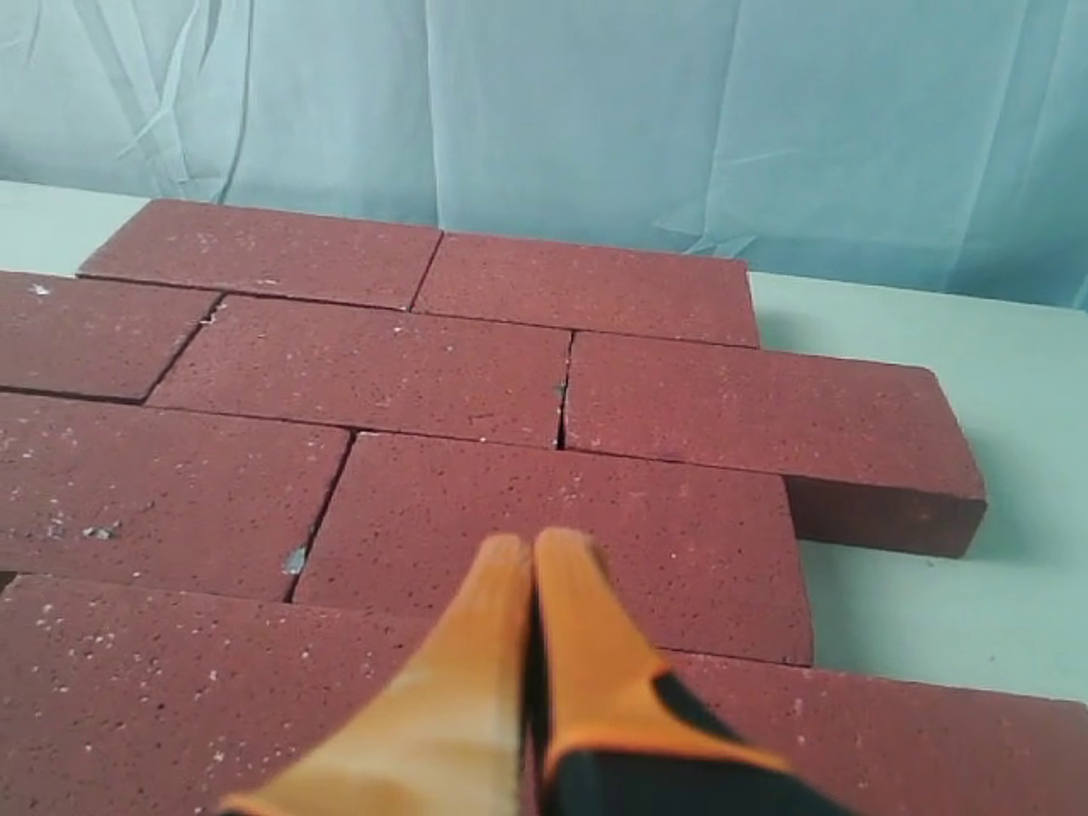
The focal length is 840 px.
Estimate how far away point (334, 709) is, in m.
0.344
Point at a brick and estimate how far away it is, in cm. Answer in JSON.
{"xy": [862, 437], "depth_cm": 49.1}
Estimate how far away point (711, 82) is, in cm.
67.9
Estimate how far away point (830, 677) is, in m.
0.365
